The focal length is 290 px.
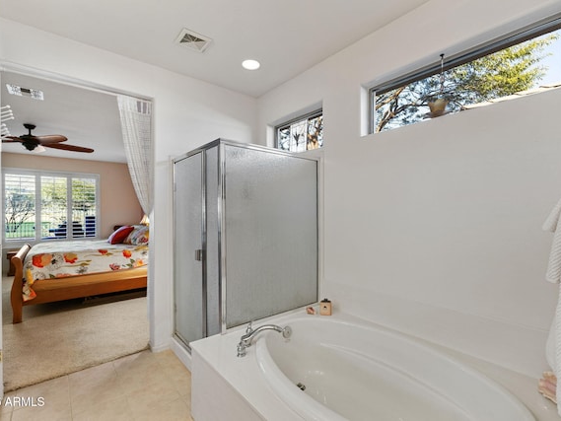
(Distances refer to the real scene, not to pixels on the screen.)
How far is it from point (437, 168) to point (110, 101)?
344 cm

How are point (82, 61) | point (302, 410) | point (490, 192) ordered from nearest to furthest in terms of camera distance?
1. point (302, 410)
2. point (490, 192)
3. point (82, 61)

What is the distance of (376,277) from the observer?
2.14 meters

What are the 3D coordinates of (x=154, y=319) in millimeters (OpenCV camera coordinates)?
(-1110, 965, 2631)

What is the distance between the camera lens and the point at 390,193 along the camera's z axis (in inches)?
80.4

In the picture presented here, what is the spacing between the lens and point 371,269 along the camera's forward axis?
218 centimetres

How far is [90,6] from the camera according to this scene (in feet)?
6.32

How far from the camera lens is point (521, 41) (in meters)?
1.62

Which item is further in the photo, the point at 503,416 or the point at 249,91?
the point at 249,91

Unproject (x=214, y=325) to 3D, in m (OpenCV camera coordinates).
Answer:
(-0.48, 0.83, 2.15)

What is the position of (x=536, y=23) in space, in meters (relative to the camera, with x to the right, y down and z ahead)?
(1.36, -1.00, 1.53)

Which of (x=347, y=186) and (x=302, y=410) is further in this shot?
(x=347, y=186)

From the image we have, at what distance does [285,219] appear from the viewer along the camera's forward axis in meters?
2.42

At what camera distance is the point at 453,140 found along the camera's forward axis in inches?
68.2

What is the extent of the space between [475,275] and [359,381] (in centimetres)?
99

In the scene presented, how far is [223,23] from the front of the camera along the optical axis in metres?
2.08

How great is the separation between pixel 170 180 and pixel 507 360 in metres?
2.72

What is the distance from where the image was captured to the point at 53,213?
6.09 metres

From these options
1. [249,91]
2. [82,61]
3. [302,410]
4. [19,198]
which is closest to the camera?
[302,410]

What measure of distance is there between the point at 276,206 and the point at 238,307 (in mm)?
813

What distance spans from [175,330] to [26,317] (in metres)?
2.09

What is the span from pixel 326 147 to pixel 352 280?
1129mm

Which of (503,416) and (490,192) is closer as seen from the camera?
(503,416)
